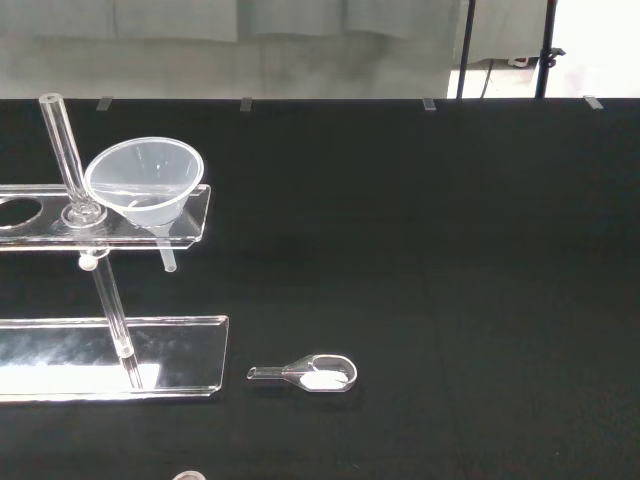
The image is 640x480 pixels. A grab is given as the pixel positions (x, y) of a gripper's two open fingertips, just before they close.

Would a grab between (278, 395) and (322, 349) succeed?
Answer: Yes

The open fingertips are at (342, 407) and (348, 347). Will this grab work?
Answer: Yes

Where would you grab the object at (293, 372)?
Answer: [[317, 394], [328, 347]]

